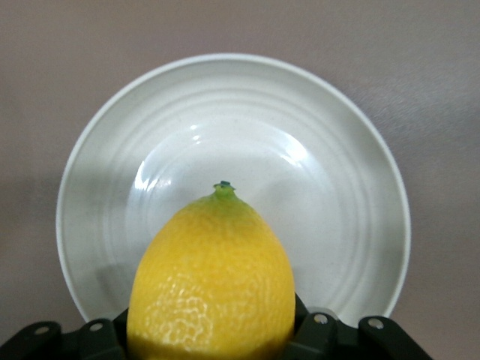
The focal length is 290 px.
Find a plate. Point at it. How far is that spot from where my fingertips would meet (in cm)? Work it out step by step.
Where the fingertips would meet: pixel (222, 286), depth ≈ 16.4 cm
Plate: pixel (330, 166), depth ≈ 17.6 cm
Forward = object depth − fingertip depth = 17.6 − 16.4 = 1.2 cm
Right of the fingertips ≈ 6.5 cm
Down from the fingertips ≈ -6.9 cm
Total distance = √(forward² + right² + down²) = √(1.2² + 6.5² + (-6.9)²) = 9.6 cm
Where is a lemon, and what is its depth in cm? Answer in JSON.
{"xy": [211, 281], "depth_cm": 9.1}
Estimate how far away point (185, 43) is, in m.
0.185
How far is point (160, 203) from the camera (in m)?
0.190
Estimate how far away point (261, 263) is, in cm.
10.0
